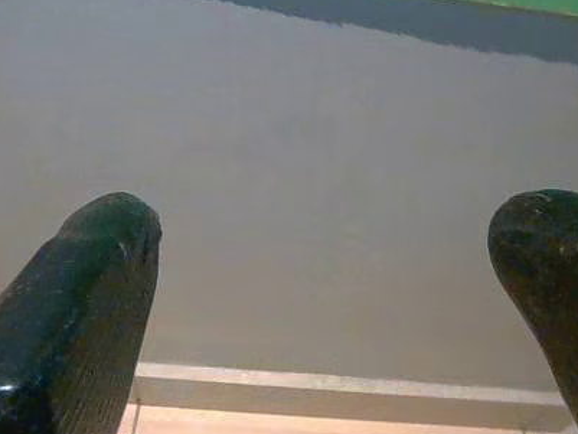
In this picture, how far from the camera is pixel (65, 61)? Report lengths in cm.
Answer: Roughly 36.1 cm.
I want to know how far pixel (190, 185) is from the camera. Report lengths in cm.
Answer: Roughly 44.1 cm.
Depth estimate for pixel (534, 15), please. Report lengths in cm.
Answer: Roughly 32.2 cm.
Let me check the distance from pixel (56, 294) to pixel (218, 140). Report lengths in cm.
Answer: Roughly 34.5 cm.
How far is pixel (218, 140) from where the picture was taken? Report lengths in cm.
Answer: Roughly 40.6 cm.
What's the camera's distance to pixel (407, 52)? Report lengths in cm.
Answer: Roughly 34.6 cm.
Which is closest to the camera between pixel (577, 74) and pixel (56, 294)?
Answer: Pixel (56, 294).
